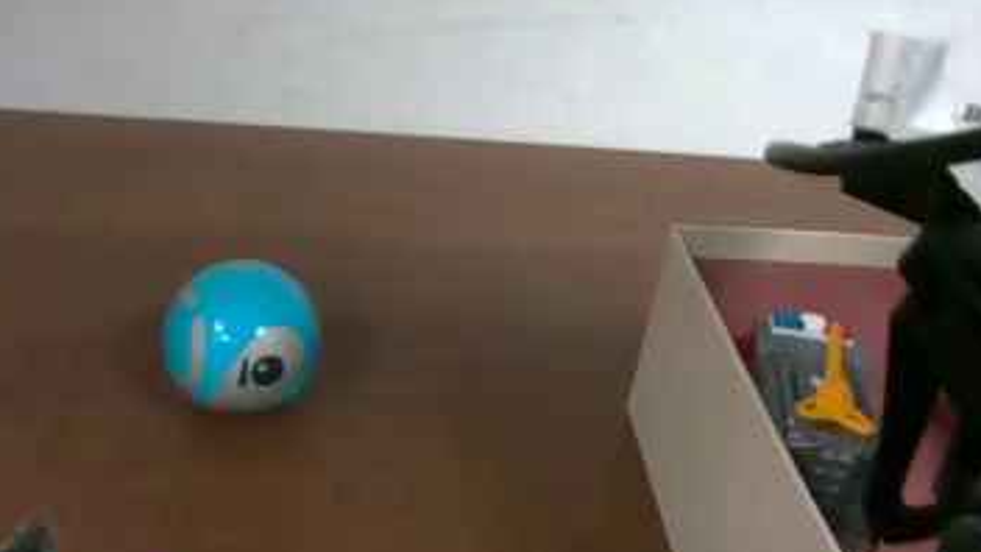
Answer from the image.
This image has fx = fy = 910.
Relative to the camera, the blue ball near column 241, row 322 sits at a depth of 33 cm.
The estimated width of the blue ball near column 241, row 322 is 6 cm.
